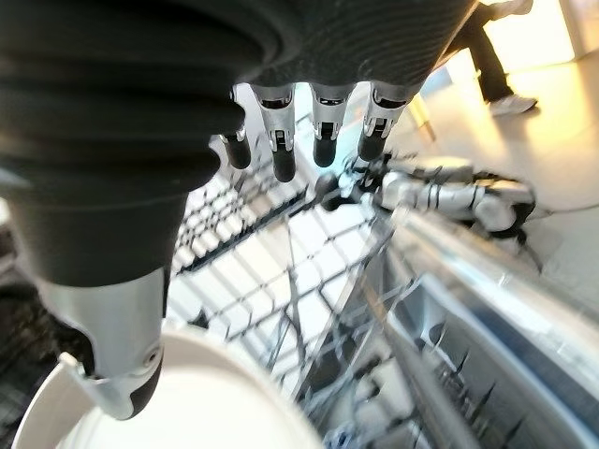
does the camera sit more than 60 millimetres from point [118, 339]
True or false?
true
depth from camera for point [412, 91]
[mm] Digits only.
94
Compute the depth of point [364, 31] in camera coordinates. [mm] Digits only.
63
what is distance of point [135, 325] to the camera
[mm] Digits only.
86
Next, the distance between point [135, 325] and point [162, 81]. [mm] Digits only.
67
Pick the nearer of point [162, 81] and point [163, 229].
point [162, 81]
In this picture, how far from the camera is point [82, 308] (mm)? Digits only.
77
